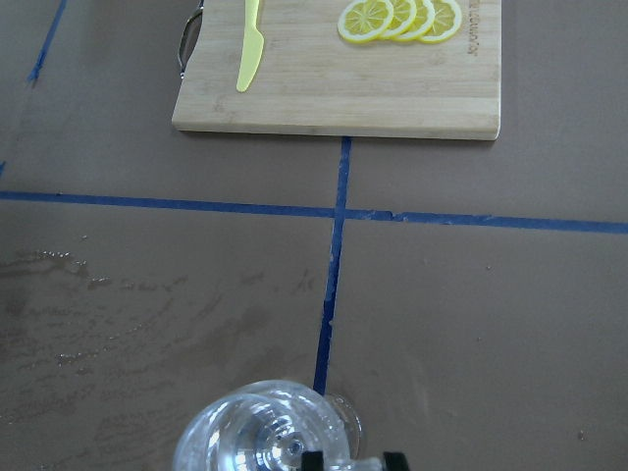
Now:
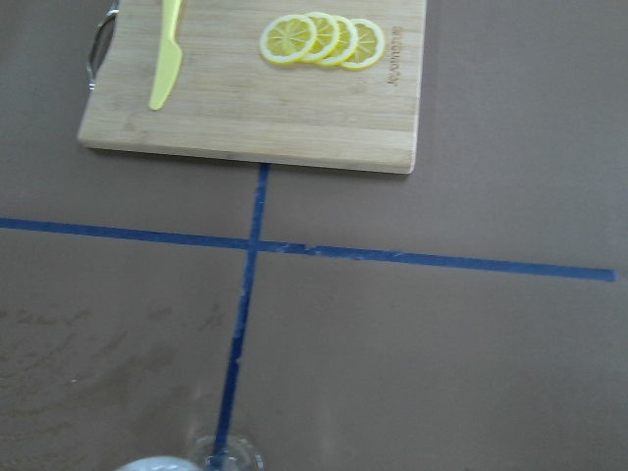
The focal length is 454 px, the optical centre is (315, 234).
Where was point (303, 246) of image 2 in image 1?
[390, 213]
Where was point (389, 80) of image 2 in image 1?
[468, 51]
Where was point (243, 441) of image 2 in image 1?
[340, 400]
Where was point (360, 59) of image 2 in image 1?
[438, 32]
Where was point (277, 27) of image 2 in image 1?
[354, 9]
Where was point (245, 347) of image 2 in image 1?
[336, 310]
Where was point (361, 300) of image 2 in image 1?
[451, 263]
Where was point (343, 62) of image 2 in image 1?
[422, 36]
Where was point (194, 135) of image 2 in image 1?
[280, 113]
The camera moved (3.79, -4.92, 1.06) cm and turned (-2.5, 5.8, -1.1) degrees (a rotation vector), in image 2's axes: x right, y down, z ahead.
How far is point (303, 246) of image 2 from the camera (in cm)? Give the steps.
Same point in image 1: (390, 213)
Lens distortion: small
Corrected for the turn = (390, 213) rotated by (2.5, -5.8, 1.1) degrees = (344, 194)
Disparity in y = 194 − 246 = -52 px
Pixels from centre = 194 − 234 = -40 px
Depth = (focal length × move down − pixels from centre × move ahead) / disparity = (454 × (-4.92) − (-40) × 1.06) / (-52) = (-2233.68 − (-42.4)) / (-52) = -2191.28 / (-52) = 42.1 cm
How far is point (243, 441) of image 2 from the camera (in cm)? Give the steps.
Same point in image 1: (340, 400)
Lens distortion: small
Corrected for the turn = (340, 400) rotated by (2.5, -5.8, 1.1) degrees = (291, 378)
Disparity in y = 378 − 441 = -63 px
Pixels from centre = 378 − 234 = 144 px
Depth = (focal length × move down − pixels from centre × move ahead) / disparity = (454 × (-4.92) − 144 × 1.06) / (-63) = (-2233.68 − 152.64) / (-63) = -2386.32 / (-63) = 37.9 cm
